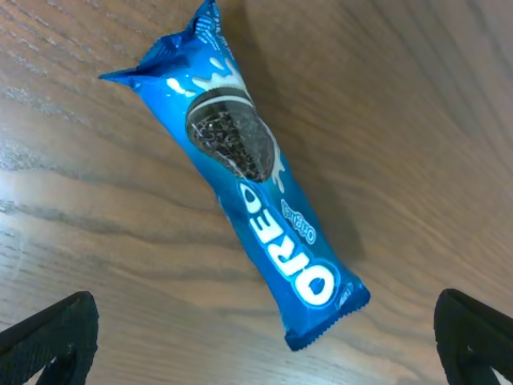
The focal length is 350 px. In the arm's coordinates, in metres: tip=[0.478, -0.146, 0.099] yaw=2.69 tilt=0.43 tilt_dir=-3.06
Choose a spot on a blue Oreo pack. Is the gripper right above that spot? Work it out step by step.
Blue Oreo pack: at (186, 80)
Spot straight below the gripper: (190, 214)
Error right in the picture: about -0.006 m
Error up in the picture: about 0.068 m
Picture right, in the arm's axes = (cos(yaw), sin(yaw)) = (cos(2.69), sin(2.69)) = (-0.900, 0.436)
Picture up, in the arm's axes = (-sin(yaw), cos(yaw)) = (-0.436, -0.900)
Move = error right * picture right + error up * picture up = -0.006 * (-0.900, 0.436) + 0.068 * (-0.436, -0.900) = (-0.024, -0.064) m
Goal = tip + move = (0.478, -0.146) + (-0.024, -0.064) = (0.454, -0.210) m
Length of the move = sqrt((-0.024)^2 + (-0.064)^2) = 0.068 m
Lined up (within 0.02 m)? 0.068 >= 0.02, so no
